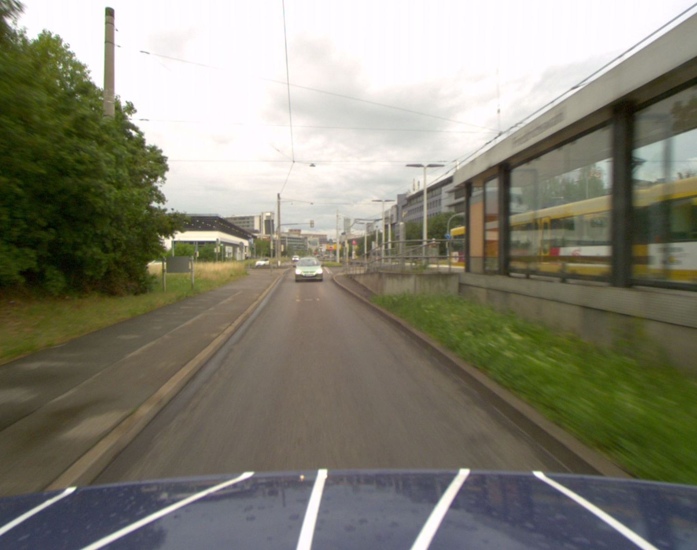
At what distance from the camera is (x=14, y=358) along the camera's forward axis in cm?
581

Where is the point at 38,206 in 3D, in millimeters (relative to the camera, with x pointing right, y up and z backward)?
(-6094, 1345, -7784)

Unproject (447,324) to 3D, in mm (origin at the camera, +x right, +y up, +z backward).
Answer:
(1700, -865, -7547)

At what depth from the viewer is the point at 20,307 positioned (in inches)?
351

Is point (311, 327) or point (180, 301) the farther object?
point (180, 301)

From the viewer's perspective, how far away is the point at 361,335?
8.75 meters

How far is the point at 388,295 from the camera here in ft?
40.8

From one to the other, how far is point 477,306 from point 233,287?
41.9ft

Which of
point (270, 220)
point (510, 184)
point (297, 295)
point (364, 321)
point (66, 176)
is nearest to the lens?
point (66, 176)

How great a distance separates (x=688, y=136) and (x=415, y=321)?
203 inches

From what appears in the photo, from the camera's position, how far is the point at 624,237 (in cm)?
530

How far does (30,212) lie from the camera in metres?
7.69

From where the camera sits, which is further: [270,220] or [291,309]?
[270,220]

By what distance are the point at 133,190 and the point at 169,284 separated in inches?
323

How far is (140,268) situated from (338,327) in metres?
7.78

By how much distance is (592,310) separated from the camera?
5828 mm

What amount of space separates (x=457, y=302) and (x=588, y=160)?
413 cm

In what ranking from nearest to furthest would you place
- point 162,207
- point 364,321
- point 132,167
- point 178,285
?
point 364,321 < point 132,167 < point 162,207 < point 178,285

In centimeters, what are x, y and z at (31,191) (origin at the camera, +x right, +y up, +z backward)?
(-595, 157, -742)

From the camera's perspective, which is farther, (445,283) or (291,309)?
(291,309)

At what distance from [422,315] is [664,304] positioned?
4.70 metres

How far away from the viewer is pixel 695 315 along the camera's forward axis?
14.9 ft

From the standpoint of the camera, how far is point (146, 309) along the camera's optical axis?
35.8 ft
